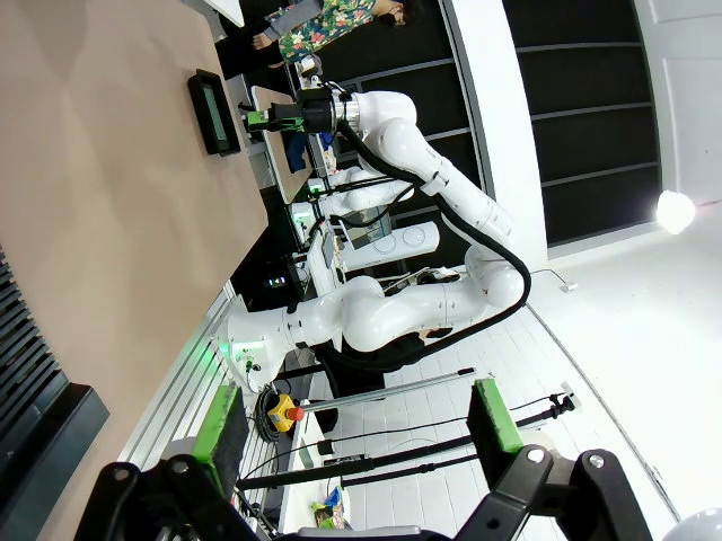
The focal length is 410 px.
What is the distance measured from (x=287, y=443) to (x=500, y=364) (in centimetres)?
286.7

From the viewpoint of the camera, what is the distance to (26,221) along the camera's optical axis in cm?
26.8

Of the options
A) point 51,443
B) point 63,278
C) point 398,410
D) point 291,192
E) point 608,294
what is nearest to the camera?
point 51,443

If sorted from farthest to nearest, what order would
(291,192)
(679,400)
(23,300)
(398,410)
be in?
(398,410), (679,400), (291,192), (23,300)

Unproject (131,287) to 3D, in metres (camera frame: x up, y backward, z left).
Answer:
(-0.013, -0.417, 0.261)

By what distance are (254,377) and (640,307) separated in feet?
13.347

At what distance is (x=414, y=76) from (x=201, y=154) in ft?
14.062

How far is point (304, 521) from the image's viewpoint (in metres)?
0.948

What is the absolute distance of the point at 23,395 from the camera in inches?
8.15

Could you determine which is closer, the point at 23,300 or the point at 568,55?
the point at 23,300

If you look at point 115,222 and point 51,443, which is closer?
point 51,443

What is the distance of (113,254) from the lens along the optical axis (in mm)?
395

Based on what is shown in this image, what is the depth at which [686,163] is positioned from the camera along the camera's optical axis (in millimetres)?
4118

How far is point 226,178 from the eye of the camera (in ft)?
2.659

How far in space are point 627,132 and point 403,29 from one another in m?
3.286

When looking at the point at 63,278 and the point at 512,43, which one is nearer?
the point at 63,278

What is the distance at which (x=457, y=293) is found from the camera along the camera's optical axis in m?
0.879

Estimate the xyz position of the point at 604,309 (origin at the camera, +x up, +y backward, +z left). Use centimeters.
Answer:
(-33.8, -370.8, -252.9)

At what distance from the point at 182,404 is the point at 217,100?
63.9 cm

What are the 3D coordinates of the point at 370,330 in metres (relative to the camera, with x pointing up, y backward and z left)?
(-0.118, -0.886, -0.023)

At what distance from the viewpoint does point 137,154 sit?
0.480 metres

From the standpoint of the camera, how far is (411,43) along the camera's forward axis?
4.157 metres

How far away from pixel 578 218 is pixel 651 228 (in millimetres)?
1320
